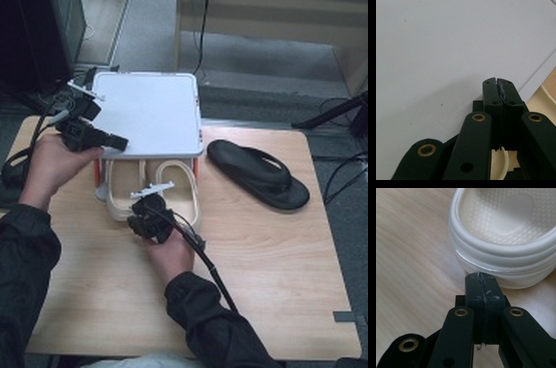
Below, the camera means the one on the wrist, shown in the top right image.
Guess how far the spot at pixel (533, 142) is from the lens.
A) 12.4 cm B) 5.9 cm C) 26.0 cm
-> B
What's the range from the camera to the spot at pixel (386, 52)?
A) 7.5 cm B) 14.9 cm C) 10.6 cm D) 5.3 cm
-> C
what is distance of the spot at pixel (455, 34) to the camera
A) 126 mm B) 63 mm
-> A
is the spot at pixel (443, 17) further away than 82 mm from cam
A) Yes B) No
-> A
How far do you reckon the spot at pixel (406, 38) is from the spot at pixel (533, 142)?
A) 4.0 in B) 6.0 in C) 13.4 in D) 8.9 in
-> A
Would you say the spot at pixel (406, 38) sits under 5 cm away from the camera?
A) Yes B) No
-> B
